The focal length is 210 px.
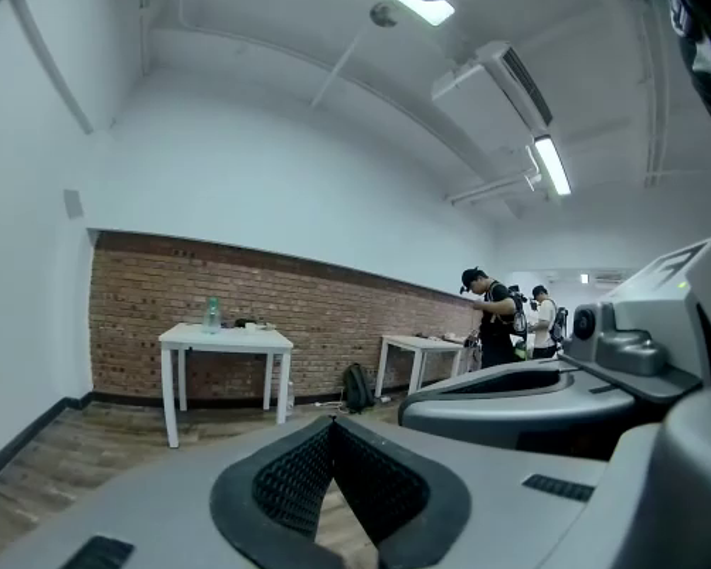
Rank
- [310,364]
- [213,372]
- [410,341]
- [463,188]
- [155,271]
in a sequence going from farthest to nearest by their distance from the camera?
[463,188] → [410,341] → [310,364] → [213,372] → [155,271]

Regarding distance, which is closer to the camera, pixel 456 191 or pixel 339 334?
pixel 339 334

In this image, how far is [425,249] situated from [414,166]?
3.684 feet

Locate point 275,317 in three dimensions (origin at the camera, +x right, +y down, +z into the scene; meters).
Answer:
(-0.721, 0.293, 1.831)

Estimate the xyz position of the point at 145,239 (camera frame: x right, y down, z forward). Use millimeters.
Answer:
(-1648, -420, 1259)

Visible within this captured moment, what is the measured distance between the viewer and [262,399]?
5.582ft

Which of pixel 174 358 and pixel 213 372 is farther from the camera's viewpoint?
pixel 213 372

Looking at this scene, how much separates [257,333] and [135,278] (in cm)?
112.0

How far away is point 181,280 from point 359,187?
189.5cm

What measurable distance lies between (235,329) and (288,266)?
73.1 cm

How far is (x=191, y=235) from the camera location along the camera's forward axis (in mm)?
1364

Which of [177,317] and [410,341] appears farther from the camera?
[410,341]

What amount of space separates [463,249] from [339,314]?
2339mm

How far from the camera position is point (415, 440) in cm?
6.7

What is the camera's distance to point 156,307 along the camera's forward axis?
1288mm

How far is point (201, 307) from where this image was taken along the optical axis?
1.49m

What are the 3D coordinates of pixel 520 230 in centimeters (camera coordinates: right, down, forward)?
(315.2, -111.2, 365.4)

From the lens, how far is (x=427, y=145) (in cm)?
248.6

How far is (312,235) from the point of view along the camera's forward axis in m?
1.91

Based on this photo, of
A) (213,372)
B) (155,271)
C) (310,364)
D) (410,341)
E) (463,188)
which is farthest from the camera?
(463,188)

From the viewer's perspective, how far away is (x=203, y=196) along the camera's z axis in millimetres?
1410

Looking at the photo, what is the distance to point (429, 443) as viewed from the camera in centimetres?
6.4

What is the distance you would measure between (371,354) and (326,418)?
96.27 inches
